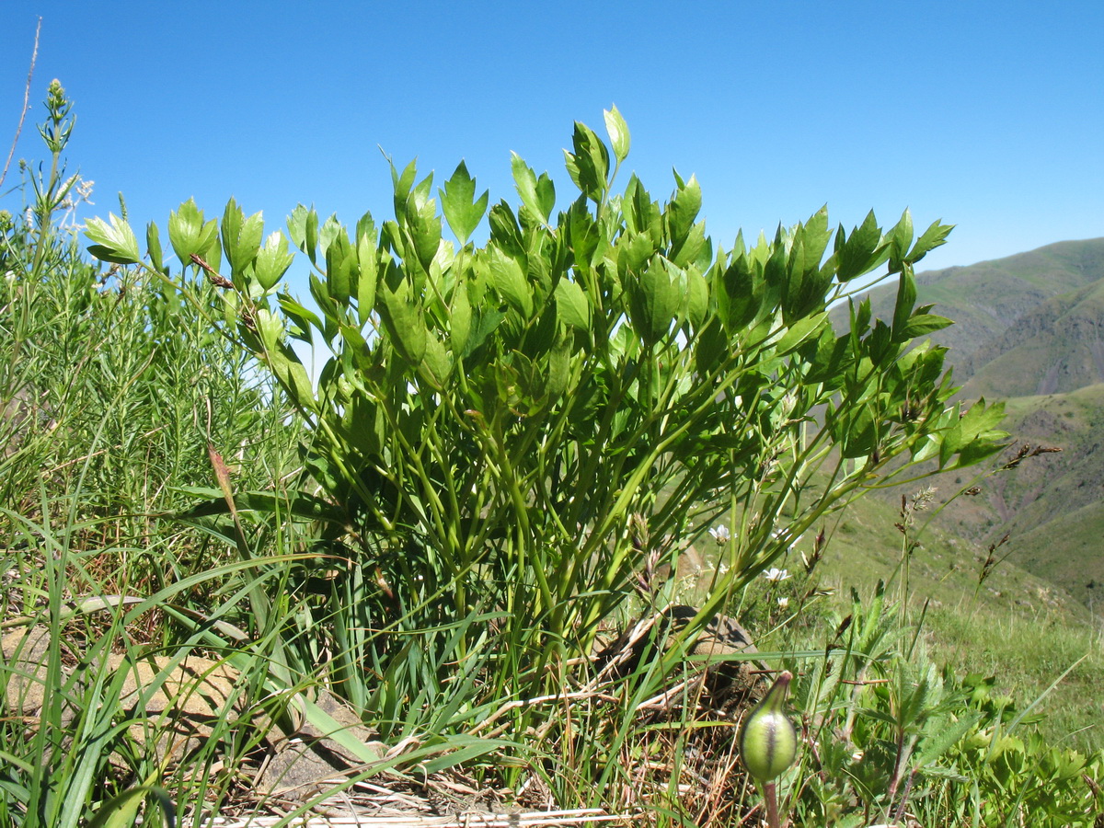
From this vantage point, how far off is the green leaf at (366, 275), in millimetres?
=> 471 millimetres.
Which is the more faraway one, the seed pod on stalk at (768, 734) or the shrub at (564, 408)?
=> The shrub.
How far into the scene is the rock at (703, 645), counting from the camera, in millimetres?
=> 638 millimetres.
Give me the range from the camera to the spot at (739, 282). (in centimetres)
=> 46.9 centimetres.
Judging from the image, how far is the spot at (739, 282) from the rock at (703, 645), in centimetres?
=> 28.1 centimetres.
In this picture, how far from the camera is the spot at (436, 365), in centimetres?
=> 46.3 centimetres.
